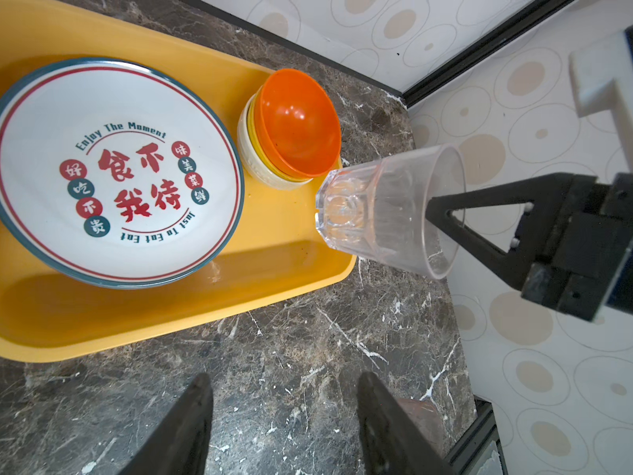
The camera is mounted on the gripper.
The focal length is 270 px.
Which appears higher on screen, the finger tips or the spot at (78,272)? the spot at (78,272)
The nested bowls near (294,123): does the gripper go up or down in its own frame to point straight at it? up
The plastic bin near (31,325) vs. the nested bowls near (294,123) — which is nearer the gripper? the plastic bin
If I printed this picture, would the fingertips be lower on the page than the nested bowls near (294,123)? yes
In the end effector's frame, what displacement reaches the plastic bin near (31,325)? 182 mm to the left, 52 mm down, 87 mm forward
